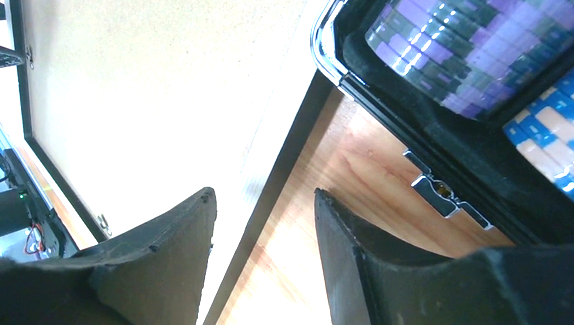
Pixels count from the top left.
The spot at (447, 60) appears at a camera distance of 6.7 cm.
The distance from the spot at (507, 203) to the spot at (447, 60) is 3.8 cm.
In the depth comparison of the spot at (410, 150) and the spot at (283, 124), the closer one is the spot at (410, 150).
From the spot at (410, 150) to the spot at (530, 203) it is 2.9 cm.
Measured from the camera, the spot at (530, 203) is 7.2 cm away.
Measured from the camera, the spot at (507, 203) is 7.6 cm away.
